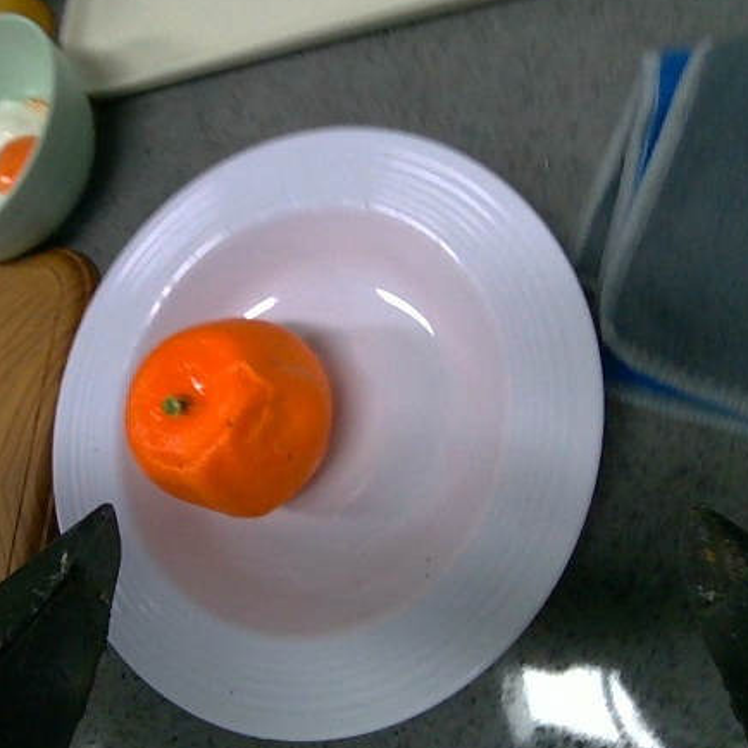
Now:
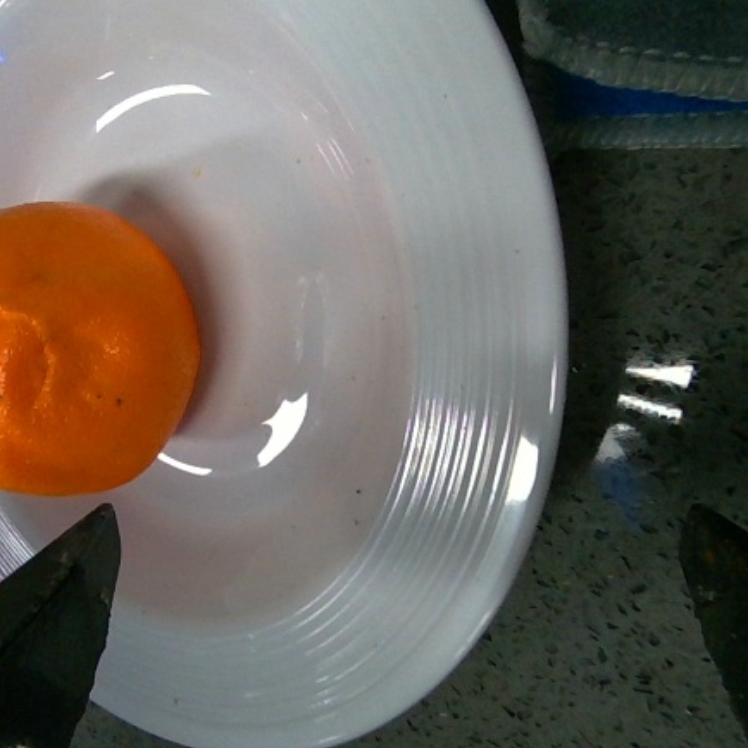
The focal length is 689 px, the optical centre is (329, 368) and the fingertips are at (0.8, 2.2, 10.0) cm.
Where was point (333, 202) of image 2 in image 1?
[457, 385]
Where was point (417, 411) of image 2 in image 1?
[486, 518]
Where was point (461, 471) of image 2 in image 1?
[505, 561]
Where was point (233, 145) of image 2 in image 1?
[394, 332]
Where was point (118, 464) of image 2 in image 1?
[262, 499]
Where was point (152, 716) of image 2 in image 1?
[204, 701]
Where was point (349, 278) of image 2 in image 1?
[450, 433]
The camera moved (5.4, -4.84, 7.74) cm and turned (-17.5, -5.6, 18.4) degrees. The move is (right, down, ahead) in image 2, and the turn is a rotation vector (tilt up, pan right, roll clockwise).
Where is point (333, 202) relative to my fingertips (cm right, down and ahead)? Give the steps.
Same point in image 1: (457, 385)
Lens distortion: small
Corrected for the turn = (457, 385) rotated by (17.5, 5.6, -18.4) degrees = (499, 114)
Parallax in x = 499 - 333 = 166 px
Pixels from centre = 499 - 329 = 170 px
Depth = (focal length × move right - pixels from centre × move ahead) / parallax = (689 × 5.4 - 170 × 7.74) / 166 = (3720.6 - 1315.8) / 166 = 2404.8 / 166 = 14.5 cm
Right of the camera = (x - centre x) × depth / focal length = (333 - 329) × 14.5 / 689 = 0.1 cm
Down from the camera = (y - centre y) × depth / focal length = (202 - 368) × 14.5 / 689 = -3.5 cm
From the fingertips = (right, down, depth) - fingertips = (0.1, -3.5, 14.5) - (0.8, 2.2, 10.0) = (-0.7, -5.7, 4.5) cm
Between the fingers? no
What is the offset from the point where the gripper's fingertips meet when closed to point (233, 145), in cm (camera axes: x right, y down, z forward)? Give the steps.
Same point in image 1: (394, 332)
Lens distortion: small
Corrected for the turn = (394, 332) rotated by (17.5, 5.6, -18.4) degrees = (417, 80)
Parallax in x = 417 - 233 = 184 px
Pixels from centre = 417 - 329 = 88 px
Depth = (focal length × move right - pixels from centre × move ahead) / parallax = (689 × 5.4 - 88 × 7.74) / 184 = (3720.6 - 681.12) / 184 = 3039.48 / 184 = 16.5 cm
Right of the camera = (x - centre x) × depth / focal length = (233 - 329) × 16.5 / 689 = -2.3 cm
Down from the camera = (y - centre y) × depth / focal length = (145 - 368) × 16.5 / 689 = -5.3 cm
From the fingertips = (right, down, depth) - fingertips = (-2.3, -5.3, 16.5) - (0.8, 2.2, 10.0) = (-3.1, -7.5, 6.5) cm
Between the fingers? no
